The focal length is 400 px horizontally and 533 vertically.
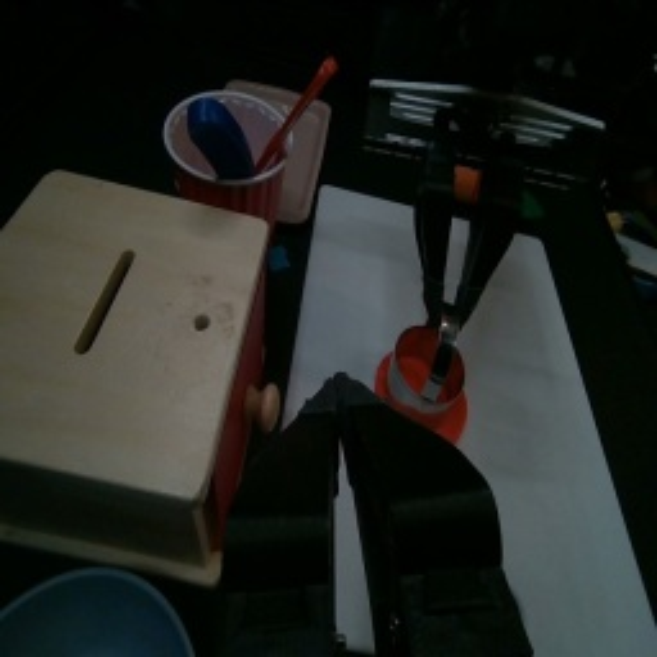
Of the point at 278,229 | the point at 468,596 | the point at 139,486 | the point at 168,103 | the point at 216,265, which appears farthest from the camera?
the point at 168,103

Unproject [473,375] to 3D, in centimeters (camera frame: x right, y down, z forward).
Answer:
(12.7, 3.0, 35.2)

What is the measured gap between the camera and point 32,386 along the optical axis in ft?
0.587

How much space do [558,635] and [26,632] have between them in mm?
302

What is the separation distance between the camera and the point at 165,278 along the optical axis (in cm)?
22.0

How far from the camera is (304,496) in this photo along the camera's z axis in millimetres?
77

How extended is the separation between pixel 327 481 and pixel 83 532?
0.677 feet

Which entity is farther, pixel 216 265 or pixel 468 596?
pixel 216 265

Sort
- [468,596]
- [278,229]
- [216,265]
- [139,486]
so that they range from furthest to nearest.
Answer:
[278,229], [216,265], [139,486], [468,596]

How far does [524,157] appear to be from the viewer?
247 mm

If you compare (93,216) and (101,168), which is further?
(101,168)

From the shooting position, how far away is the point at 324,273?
0.390 m

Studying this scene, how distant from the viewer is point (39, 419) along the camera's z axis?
172 millimetres

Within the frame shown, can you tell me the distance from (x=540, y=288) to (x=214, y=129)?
35.2 cm

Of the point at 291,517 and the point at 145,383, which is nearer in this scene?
the point at 291,517

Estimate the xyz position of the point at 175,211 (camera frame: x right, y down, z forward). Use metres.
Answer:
(-0.095, -0.055, 0.248)

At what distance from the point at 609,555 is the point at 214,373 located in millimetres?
294

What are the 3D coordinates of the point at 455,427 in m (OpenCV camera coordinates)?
(0.098, 0.057, 0.310)

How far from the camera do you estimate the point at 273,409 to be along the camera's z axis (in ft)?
0.796

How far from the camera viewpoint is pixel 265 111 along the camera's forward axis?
0.329 m

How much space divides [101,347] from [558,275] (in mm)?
440

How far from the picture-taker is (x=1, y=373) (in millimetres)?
180

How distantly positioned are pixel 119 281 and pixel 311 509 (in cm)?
19.2
